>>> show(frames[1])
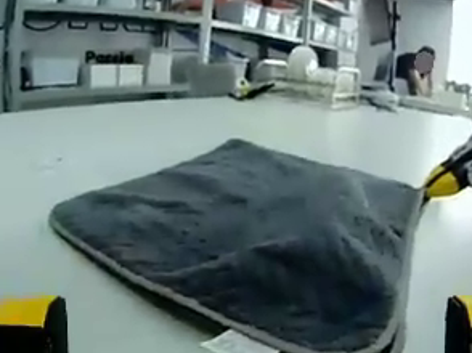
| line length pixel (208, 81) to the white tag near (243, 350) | 2.36 m. |
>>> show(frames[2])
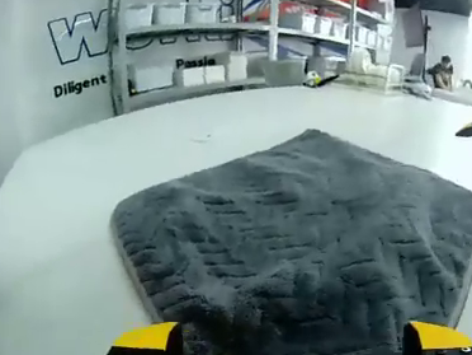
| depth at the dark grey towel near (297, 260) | 0.18 m. |
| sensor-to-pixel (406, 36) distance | 1.91 m. |
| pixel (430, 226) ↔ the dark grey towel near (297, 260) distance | 0.14 m. |
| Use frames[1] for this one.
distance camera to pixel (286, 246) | 0.24 m. |
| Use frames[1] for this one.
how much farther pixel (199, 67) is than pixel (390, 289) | 2.22 m. |
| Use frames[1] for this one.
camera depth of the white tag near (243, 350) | 0.17 m. |
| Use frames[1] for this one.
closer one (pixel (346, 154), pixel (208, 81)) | Pixel (346, 154). |
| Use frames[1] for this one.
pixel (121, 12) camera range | 2.15 m. |
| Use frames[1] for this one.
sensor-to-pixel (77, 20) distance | 2.40 m. |
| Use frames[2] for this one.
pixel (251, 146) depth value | 0.47 m. |
